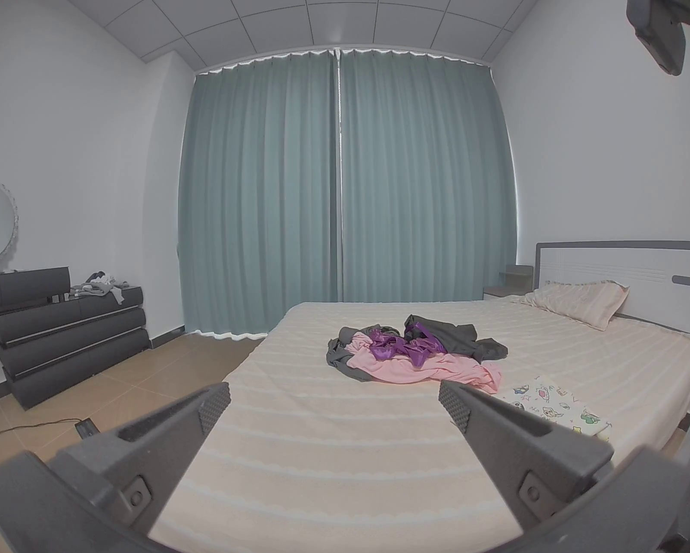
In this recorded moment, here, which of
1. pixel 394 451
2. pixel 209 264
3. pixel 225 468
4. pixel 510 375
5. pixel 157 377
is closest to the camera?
pixel 225 468

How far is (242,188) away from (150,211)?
0.85 metres

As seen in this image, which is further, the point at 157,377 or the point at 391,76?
the point at 391,76

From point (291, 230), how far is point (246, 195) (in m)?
0.54

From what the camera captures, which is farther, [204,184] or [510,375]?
[204,184]

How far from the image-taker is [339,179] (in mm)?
1797

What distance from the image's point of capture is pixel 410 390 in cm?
52.1

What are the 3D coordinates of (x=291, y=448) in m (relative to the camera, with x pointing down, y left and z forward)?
(0.309, 0.094, 0.334)

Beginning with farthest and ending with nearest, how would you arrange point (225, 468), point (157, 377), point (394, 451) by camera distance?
point (157, 377) → point (394, 451) → point (225, 468)

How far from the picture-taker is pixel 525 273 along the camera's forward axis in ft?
5.61

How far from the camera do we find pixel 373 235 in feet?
6.12

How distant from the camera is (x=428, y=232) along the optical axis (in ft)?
6.10

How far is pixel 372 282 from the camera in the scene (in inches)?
74.91

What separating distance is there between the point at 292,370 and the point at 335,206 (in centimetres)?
148.6

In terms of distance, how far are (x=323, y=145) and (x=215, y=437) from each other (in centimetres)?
206.3

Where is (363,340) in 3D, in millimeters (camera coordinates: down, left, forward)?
(197, -59, 673)

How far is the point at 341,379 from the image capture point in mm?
584

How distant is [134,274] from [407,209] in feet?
7.84

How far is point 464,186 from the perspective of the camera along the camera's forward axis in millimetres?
1815

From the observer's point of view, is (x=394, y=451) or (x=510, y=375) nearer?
(x=394, y=451)

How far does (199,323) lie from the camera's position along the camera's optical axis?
1.94 m

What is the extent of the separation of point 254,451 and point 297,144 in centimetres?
210.8

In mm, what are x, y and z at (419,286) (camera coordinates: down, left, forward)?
(86, -655, 1905)
